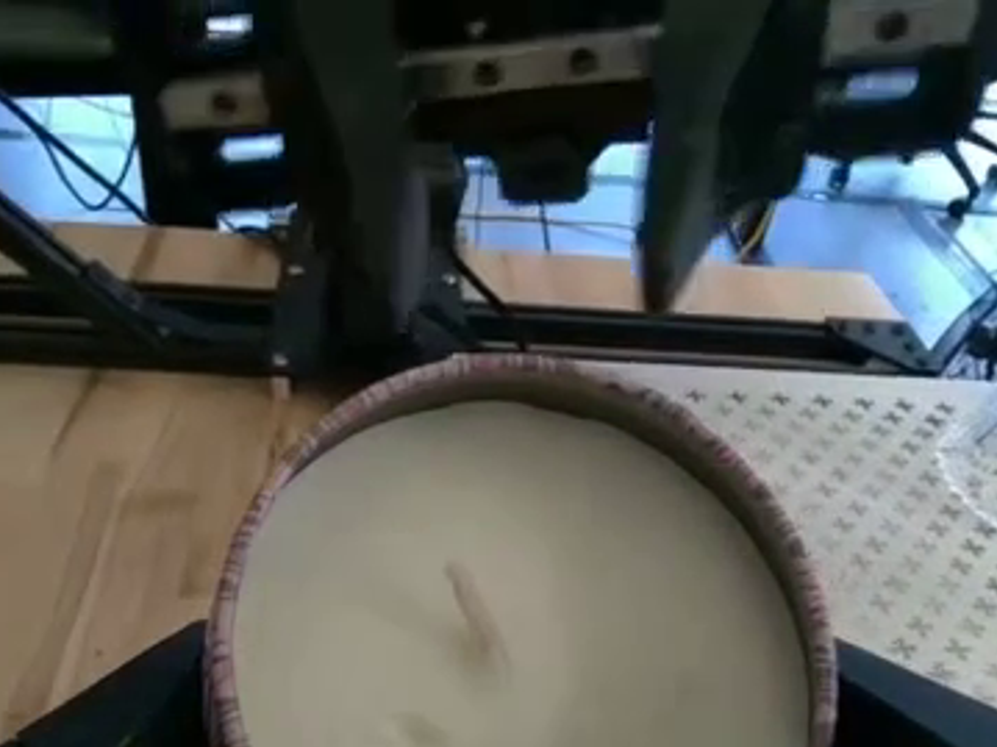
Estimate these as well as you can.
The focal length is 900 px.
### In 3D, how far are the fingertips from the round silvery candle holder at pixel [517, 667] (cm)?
2.7 cm

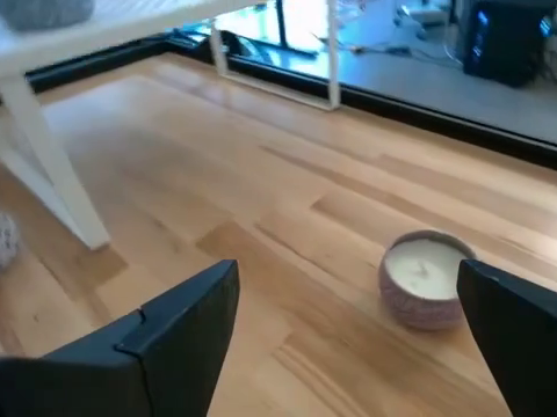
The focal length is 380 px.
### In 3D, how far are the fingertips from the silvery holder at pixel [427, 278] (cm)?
13.7 cm

